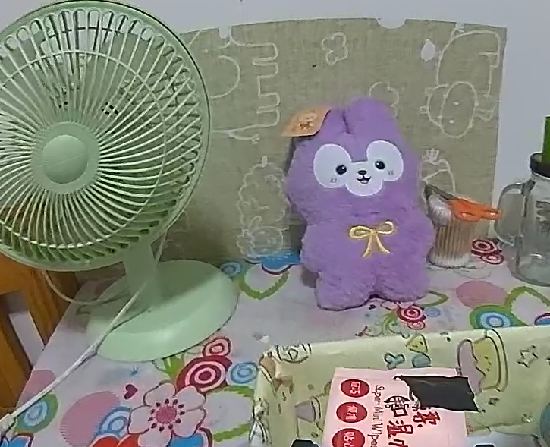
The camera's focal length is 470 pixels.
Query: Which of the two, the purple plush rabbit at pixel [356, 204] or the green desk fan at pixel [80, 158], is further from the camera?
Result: The purple plush rabbit
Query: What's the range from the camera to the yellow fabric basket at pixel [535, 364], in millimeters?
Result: About 246 mm
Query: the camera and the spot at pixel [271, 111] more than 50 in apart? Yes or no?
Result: No
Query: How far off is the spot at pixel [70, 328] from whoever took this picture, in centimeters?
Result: About 49.6 cm
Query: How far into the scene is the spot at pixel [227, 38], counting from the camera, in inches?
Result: About 19.6 in
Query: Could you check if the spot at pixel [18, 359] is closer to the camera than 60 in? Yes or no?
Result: Yes
